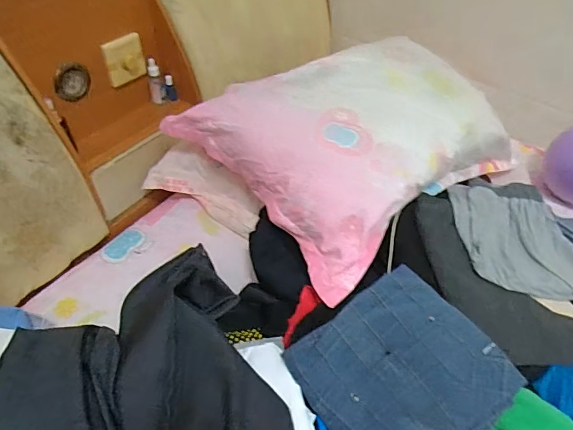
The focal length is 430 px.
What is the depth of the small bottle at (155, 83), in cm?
96.9
